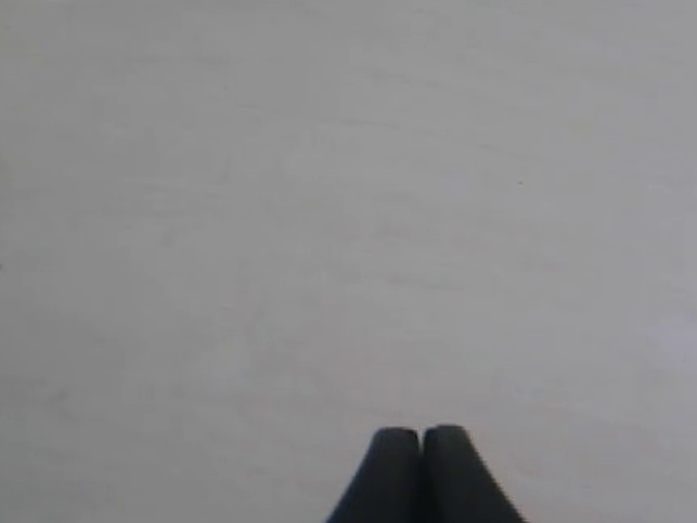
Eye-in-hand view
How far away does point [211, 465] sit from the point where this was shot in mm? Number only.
311
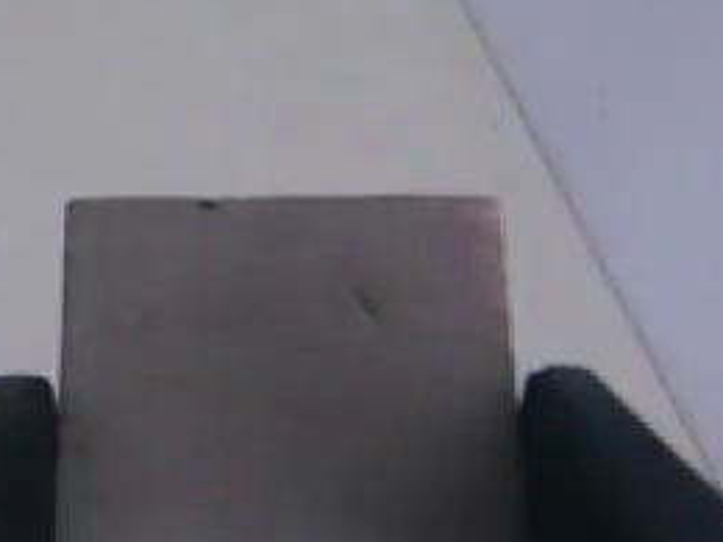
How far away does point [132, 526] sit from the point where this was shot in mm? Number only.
113
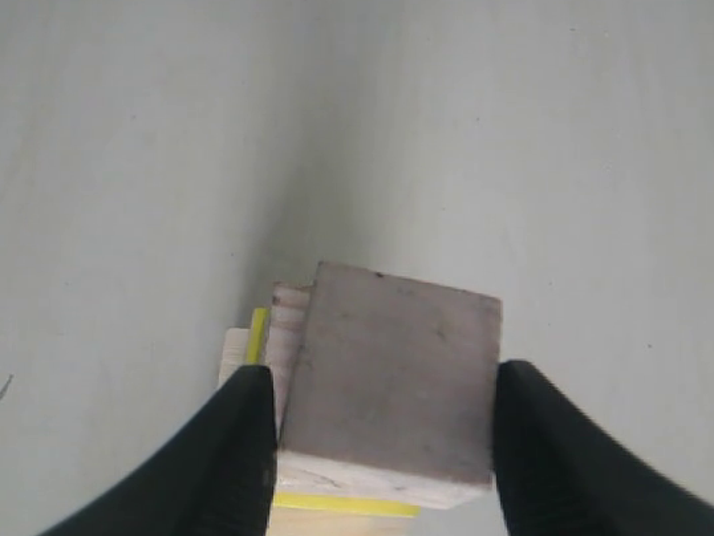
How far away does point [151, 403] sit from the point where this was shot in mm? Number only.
342
